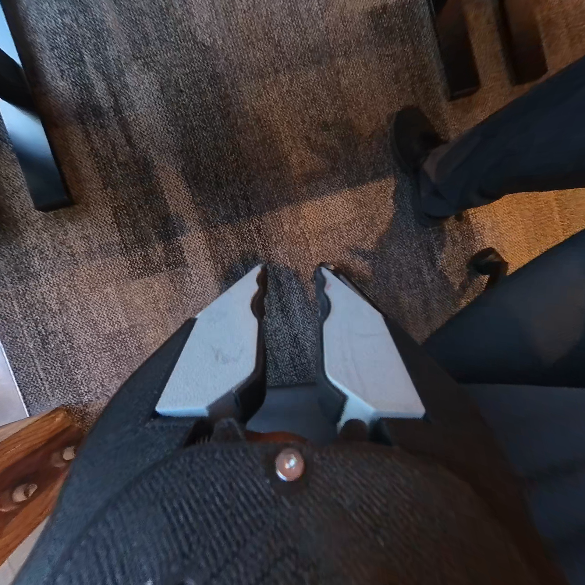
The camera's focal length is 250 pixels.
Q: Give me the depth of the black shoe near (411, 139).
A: I'd estimate 0.613 meters.
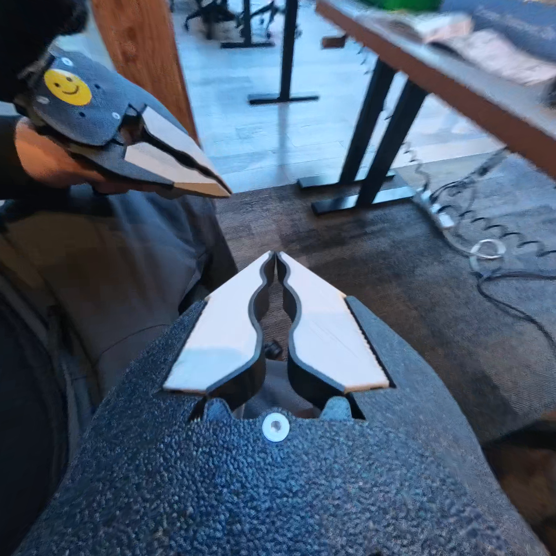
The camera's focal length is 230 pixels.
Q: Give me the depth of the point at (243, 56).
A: I'd estimate 2.224 meters.
